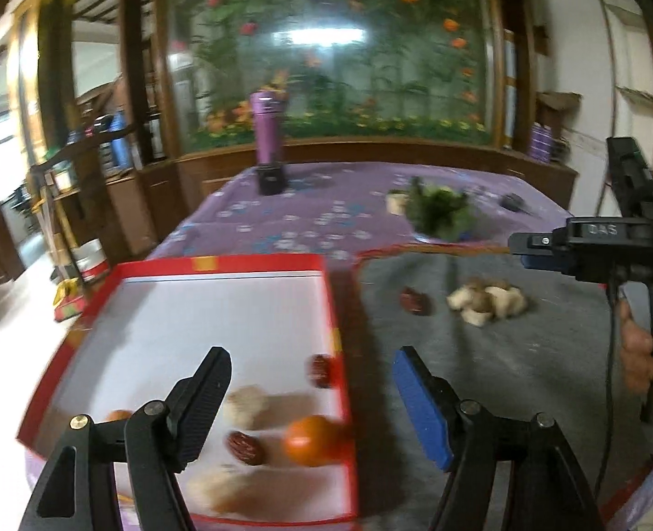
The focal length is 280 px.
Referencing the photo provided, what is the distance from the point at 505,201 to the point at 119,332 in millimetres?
698

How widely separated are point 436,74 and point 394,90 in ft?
0.91

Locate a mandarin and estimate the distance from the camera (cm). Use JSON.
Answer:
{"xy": [312, 440], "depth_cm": 13.8}

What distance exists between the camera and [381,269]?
31.8 cm

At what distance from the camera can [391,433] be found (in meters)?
0.16

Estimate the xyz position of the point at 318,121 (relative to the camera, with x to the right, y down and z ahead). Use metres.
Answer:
(-0.033, -0.749, 1.337)

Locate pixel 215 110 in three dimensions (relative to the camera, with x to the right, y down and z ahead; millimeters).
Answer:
(-574, -826, 1254)

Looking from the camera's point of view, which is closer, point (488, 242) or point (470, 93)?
point (488, 242)

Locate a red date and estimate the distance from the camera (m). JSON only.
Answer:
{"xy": [245, 448], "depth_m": 0.145}

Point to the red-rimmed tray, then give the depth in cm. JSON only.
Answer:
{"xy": [287, 323], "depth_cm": 25.9}

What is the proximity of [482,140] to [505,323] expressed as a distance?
153.7 cm

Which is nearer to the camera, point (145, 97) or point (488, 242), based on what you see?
point (488, 242)

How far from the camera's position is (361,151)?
1337 millimetres

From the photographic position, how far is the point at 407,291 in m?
0.27

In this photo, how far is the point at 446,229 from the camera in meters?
0.39

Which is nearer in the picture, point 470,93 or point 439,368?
point 439,368

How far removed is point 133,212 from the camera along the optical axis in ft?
4.09

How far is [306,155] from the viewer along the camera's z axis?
1.34 meters

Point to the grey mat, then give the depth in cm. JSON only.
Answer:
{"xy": [509, 356], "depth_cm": 21.2}

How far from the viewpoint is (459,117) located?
4.321 feet

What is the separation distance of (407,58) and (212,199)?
52.01 inches
